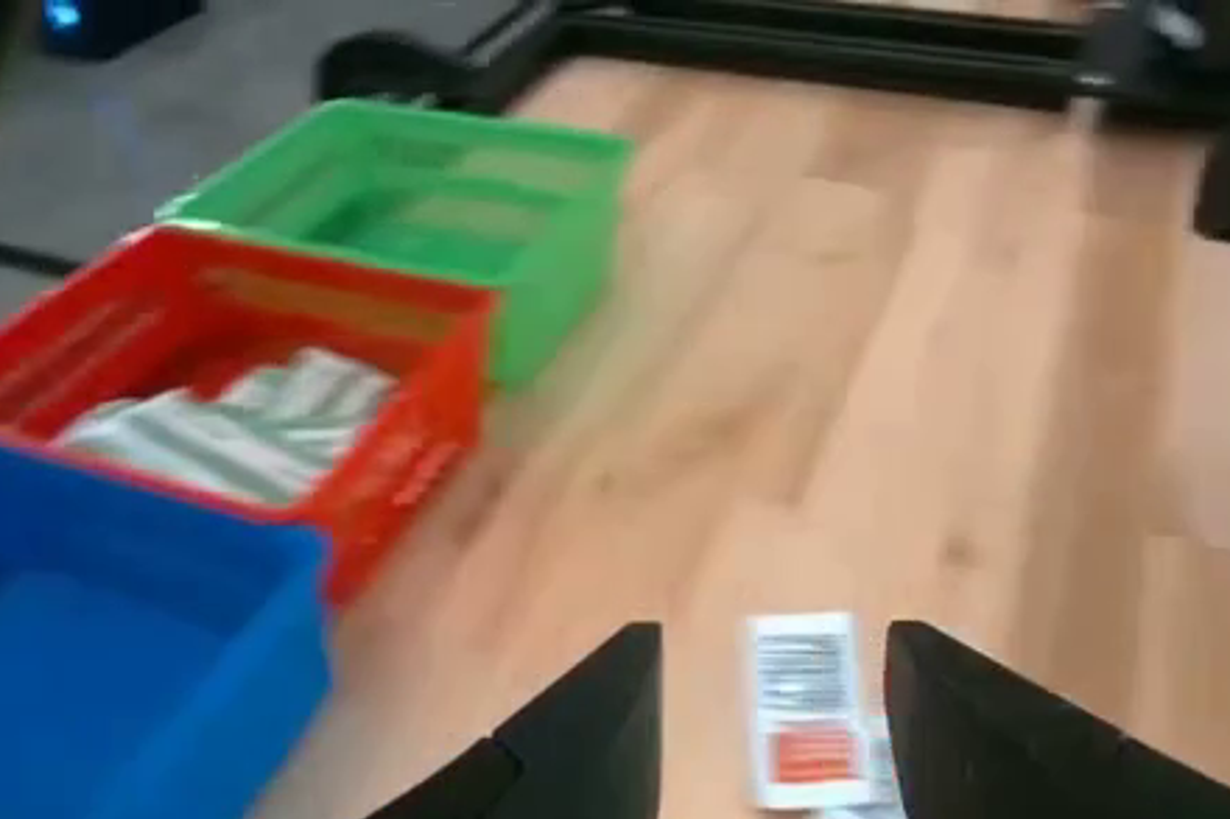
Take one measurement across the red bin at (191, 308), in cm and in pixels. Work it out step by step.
Actual size ≈ 15.0 cm
Edges: (58, 290), (454, 465)
Size in pixels = √((454 - 58)² + (465 - 290)²) = 433 px
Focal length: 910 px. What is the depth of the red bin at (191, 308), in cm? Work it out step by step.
Depth = focal length · actual size / size in pixels = 910 · 15.0 / 433 = 31.5 cm
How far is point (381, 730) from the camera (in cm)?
25.5
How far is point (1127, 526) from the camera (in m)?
0.29
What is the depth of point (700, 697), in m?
0.26
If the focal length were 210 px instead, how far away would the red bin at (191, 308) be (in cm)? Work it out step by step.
Depth = focal length · actual size / size in pixels = 210 · 15.0 / 433 = 7.3 cm
